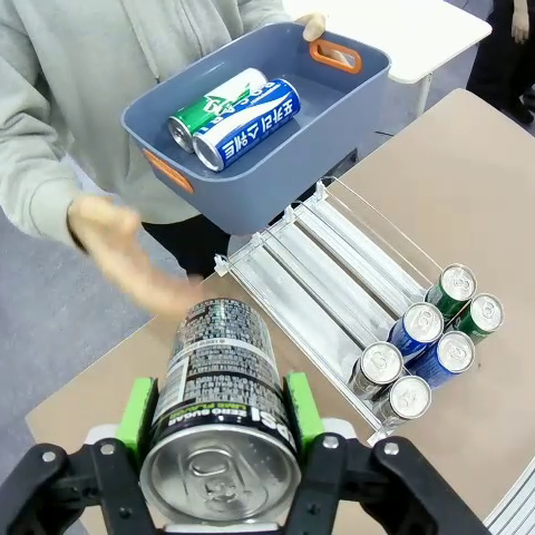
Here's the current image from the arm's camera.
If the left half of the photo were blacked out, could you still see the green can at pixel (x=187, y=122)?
no
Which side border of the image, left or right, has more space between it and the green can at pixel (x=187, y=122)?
right
